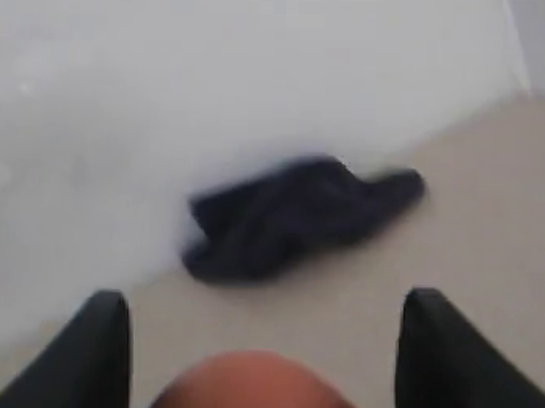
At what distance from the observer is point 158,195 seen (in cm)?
69.3

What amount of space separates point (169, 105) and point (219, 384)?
0.57 metres

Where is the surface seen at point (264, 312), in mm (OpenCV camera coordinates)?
(-6, 82, 610)

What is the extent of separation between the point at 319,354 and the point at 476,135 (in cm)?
31.7

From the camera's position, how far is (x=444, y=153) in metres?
0.75

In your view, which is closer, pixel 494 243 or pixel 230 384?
pixel 230 384

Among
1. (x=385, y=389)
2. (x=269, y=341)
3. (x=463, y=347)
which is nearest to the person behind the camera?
(x=463, y=347)

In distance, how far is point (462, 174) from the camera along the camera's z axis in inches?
27.43

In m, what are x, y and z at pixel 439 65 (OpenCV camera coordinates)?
(0.161, -0.134, 0.756)

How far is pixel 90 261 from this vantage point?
69.2cm

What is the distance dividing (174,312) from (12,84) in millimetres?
223

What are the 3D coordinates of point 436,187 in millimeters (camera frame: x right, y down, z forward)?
(143, -15, 692)

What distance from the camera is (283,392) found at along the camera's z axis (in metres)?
0.11

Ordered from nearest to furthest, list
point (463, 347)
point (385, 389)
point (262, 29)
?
point (463, 347), point (385, 389), point (262, 29)

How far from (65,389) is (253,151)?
0.62m

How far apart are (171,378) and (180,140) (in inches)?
8.13

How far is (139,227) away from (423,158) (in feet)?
0.90

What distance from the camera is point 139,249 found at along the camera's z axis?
70.6cm

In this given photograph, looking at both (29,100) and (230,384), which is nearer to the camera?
(230,384)

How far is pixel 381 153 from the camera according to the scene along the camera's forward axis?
2.521 feet

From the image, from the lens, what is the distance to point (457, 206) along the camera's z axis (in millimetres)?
652

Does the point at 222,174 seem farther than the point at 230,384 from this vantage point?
Yes

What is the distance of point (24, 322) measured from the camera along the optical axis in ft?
2.26
